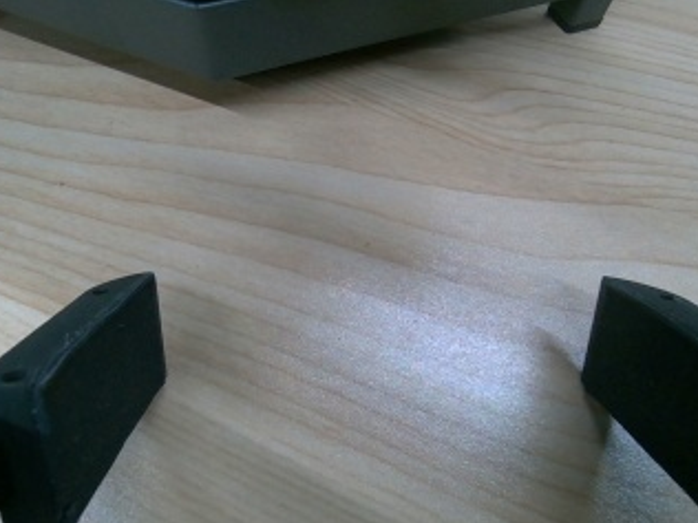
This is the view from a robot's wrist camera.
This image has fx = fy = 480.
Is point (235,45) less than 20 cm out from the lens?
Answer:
yes
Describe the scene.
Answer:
A wooden surface with visible grain fills most of the view, with a bright patch of reflected light on it. Two dark gripper fingers reach in from the left and right edges. Part of a dark grey object with angled sides is visible at the top.
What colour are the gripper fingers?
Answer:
The gripper fingers are black.
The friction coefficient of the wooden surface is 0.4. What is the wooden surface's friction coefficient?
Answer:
The wooden surface's friction coefficient is 0.4.
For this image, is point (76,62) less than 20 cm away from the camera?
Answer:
yes
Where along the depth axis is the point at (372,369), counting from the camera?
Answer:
Roughly 8.4 cm from the viewpoint.
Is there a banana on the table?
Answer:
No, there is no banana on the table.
